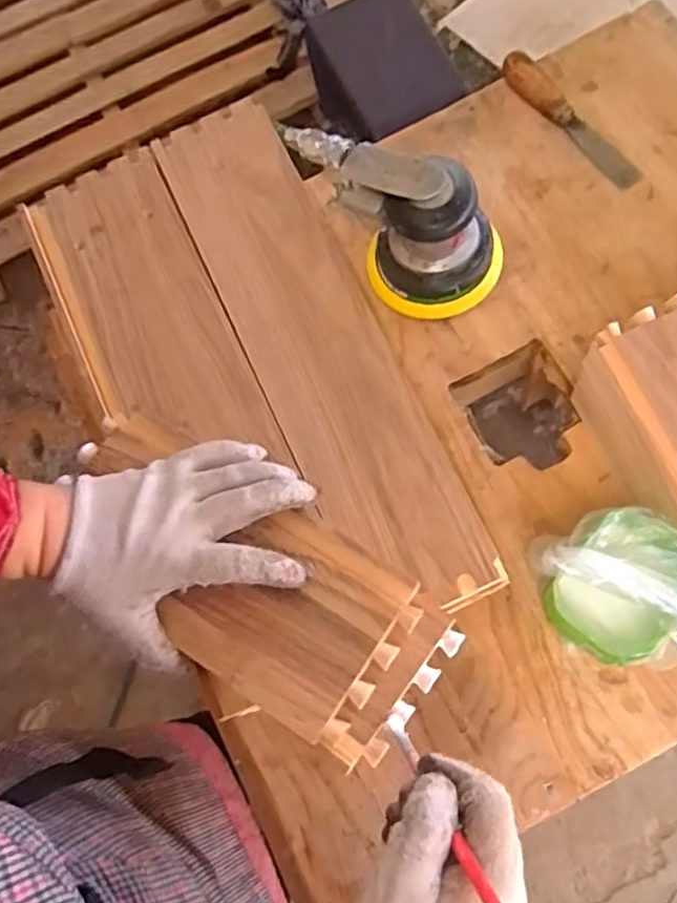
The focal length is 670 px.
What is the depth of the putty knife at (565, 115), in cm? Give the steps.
Edge pixels: (505, 57), (635, 186)
Physical size across the line of sight: about 16.3 cm
Size in pixels = sqrt((635 - 505)^2 + (186 - 57)^2) = 183 px
Depth = focal length * physical size / size in pixels = 670 * 16.3 / 183 = 59.7 cm
